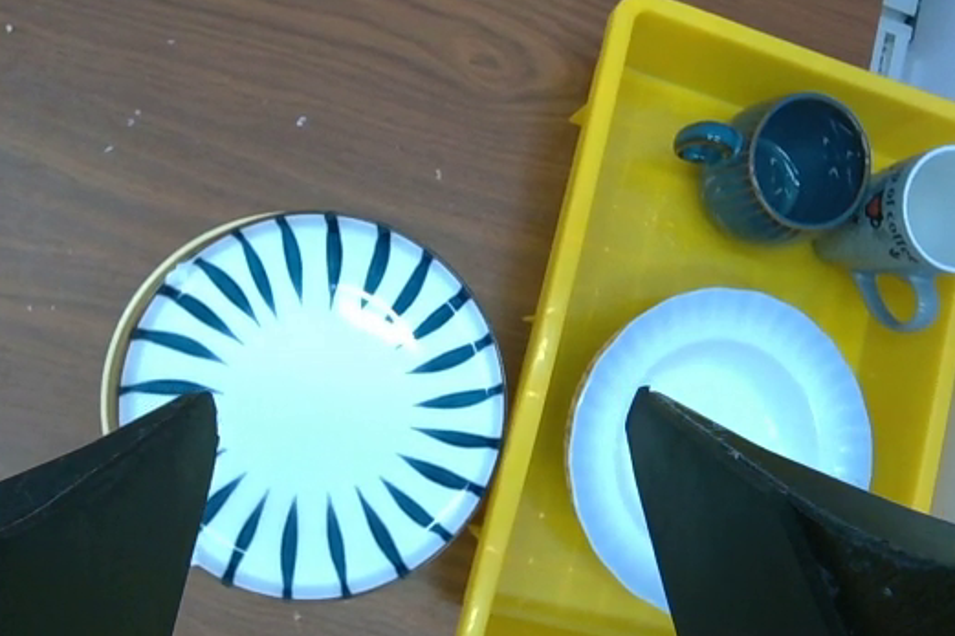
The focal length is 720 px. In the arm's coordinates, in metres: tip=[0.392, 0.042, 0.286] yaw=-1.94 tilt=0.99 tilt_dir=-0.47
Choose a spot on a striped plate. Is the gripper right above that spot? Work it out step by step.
Striped plate: at (345, 352)
Where the gripper would land: (352, 395)
Gap right in the picture ~ -0.004 m
Gap up in the picture ~ 0.023 m
Picture right, in the arm's axes = (cos(yaw), sin(yaw)) = (cos(-1.94), sin(-1.94)) = (-0.361, -0.933)
Picture up, in the arm's axes = (-sin(yaw), cos(yaw)) = (0.933, -0.361)
Move = gap right * picture right + gap up * picture up = -0.004 * (-0.361, -0.933) + 0.023 * (0.933, -0.361) = (0.023, -0.005) m
Goal = tip + move = (0.392, 0.042) + (0.023, -0.005) = (0.415, 0.037) m
Distance to move = sqrt(0.023**2 + (-0.005)**2) = 0.024 m
Lined up (within 0.02 m)? 0.024 >= 0.02, so no
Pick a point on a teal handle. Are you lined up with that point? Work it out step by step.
Teal handle: at (708, 142)
Where the gripper would land: (352, 395)
Gap right in the picture ~ 0.195 m
Gap up in the picture ~ 0.142 m
Picture right, in the arm's axes = (cos(yaw), sin(yaw)) = (cos(-1.94), sin(-1.94)) = (-0.361, -0.933)
Picture up, in the arm's axes = (-sin(yaw), cos(yaw)) = (0.933, -0.361)
Move = gap right * picture right + gap up * picture up = 0.195 * (-0.361, -0.933) + 0.142 * (0.933, -0.361) = (0.062, -0.233) m
Goal = tip + move = (0.392, 0.042) + (0.062, -0.233) = (0.454, -0.191) m
Distance to move = sqrt(0.062**2 + (-0.233)**2) = 0.241 m
Lined up (within 0.02 m)? 0.241 >= 0.02, so no
